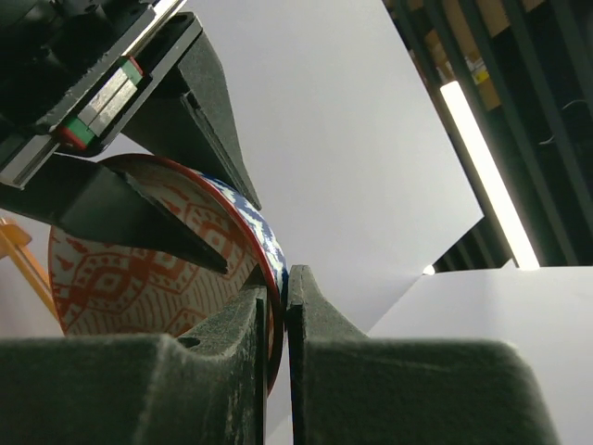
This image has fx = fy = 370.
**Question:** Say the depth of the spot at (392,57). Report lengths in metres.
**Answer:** 0.928

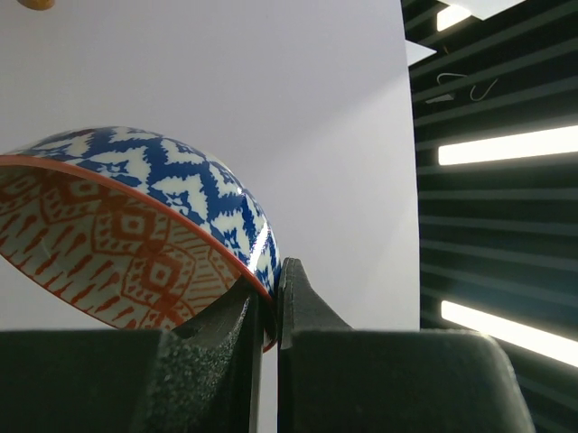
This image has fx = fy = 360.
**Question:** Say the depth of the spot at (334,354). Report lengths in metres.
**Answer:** 0.032

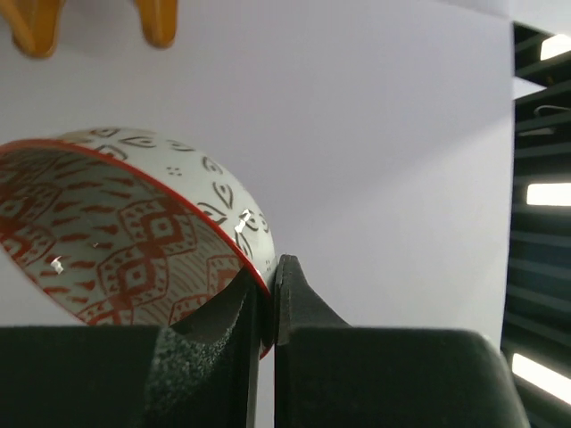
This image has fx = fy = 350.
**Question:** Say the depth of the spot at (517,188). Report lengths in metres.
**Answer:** 1.806

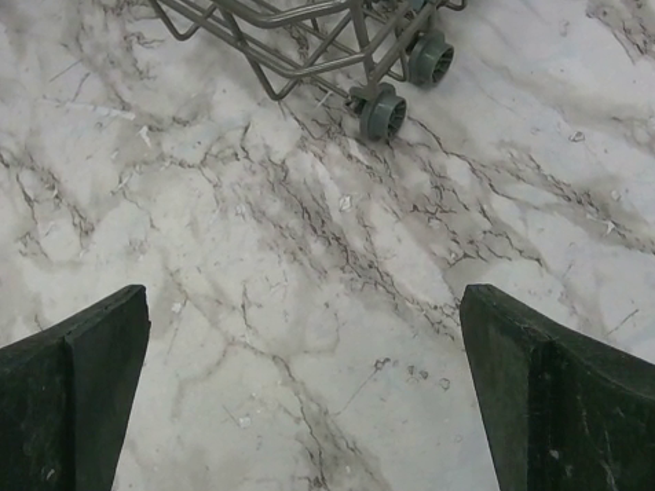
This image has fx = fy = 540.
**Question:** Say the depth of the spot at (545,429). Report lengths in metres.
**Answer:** 0.096

